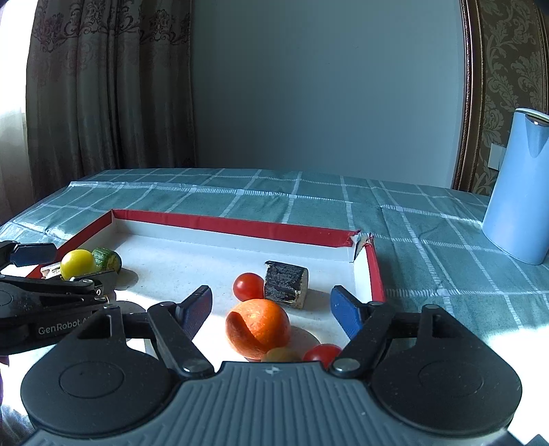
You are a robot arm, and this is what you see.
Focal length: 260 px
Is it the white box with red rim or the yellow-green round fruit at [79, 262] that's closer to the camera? the yellow-green round fruit
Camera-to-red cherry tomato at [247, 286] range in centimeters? 20.3 centimeters
